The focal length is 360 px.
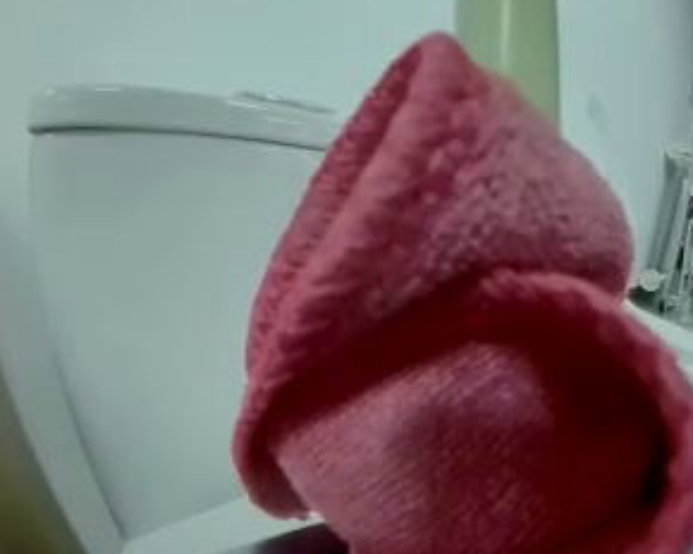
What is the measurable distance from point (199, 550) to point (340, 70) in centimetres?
60.0

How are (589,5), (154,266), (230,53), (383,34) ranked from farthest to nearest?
(589,5), (383,34), (230,53), (154,266)

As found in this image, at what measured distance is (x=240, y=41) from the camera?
45.4cm

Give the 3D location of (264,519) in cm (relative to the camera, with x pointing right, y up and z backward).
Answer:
(-7.4, -18.3, -25.2)

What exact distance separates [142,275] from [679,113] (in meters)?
2.729

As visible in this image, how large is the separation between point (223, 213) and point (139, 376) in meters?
0.129

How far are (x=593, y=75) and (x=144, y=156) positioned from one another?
1220mm

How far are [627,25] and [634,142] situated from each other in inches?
19.63

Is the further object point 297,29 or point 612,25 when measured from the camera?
point 612,25

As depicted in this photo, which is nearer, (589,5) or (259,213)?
(259,213)

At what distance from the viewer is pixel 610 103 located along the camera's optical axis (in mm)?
988

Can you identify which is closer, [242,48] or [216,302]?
[216,302]

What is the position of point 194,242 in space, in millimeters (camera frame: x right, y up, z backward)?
(-106, 25, -260)

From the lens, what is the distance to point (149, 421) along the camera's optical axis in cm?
26.2

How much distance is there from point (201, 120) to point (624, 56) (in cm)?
149.0

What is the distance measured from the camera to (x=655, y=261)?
173.1 cm

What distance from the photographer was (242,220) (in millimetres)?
275

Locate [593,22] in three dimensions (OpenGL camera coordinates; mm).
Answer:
(676, 821, -826)

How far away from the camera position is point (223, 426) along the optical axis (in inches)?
11.50

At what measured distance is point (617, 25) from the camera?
0.905m

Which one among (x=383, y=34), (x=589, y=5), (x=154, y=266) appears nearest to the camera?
(x=154, y=266)

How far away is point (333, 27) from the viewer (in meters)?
0.511

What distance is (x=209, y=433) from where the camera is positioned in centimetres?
28.6
